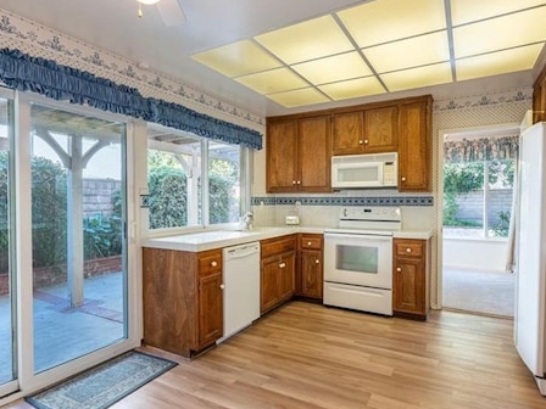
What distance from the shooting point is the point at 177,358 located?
2.67 metres

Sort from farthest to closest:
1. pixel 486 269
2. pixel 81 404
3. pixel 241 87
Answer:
pixel 486 269, pixel 241 87, pixel 81 404

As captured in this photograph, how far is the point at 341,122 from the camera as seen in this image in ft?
13.9

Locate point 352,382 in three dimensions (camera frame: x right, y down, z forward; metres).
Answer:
(0.54, 1.22, 2.37)

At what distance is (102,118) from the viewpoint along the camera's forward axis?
8.71ft

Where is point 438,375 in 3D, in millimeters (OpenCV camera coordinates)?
(1170, 1223, 2513)

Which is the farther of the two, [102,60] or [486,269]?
[486,269]

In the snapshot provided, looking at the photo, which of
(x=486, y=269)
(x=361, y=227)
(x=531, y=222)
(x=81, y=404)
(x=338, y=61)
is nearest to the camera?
(x=81, y=404)

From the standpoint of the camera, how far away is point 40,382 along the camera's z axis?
2.17 m

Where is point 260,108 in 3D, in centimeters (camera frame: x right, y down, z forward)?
(-17, -121, 434)

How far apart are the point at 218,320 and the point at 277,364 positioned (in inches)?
24.1

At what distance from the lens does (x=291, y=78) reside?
3.28 metres

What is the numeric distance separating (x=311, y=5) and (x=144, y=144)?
68.4 inches

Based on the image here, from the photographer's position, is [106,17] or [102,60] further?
[102,60]

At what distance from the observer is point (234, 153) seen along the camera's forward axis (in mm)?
4350

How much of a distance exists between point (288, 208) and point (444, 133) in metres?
2.11

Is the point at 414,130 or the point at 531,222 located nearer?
the point at 531,222

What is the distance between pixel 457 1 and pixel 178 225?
282 cm

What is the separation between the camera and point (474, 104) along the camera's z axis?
3908 millimetres

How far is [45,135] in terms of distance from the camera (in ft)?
7.53

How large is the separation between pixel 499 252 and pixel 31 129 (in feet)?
23.5

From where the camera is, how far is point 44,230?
227 centimetres

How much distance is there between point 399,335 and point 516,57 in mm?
2549
